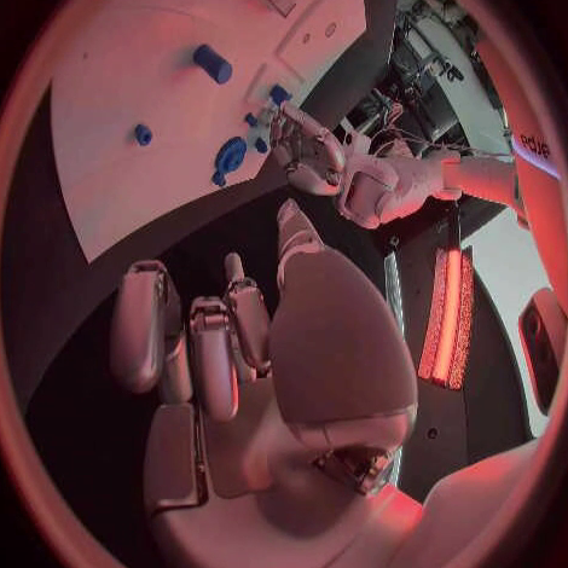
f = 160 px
The camera sees pixel column 258, row 120 at a depth of 21.8 centimeters.
Between pixel column 212, row 209 and pixel column 229, row 158, the one lying at greater depth is pixel column 212, row 209.
The depth at pixel column 328, row 105 is 33.7 centimeters.
In the comparison between pixel column 303, row 103 and pixel column 172, row 192, the closer to the camera is pixel column 172, row 192.
The estimated depth of pixel column 320, row 100 from the camera is 29.2 centimeters.
